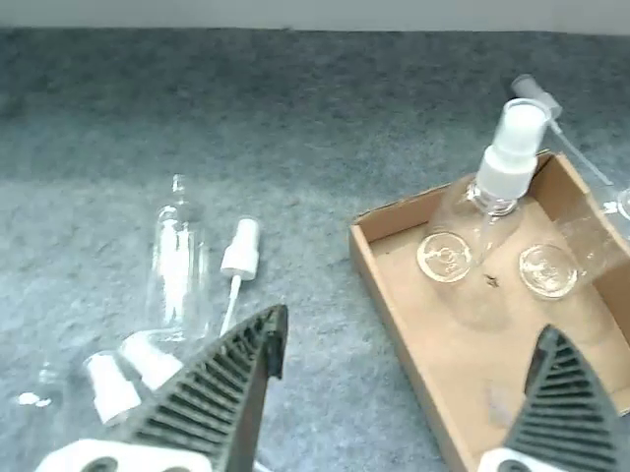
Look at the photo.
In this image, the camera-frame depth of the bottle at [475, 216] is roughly 9 inches.
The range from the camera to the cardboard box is 11 inches.
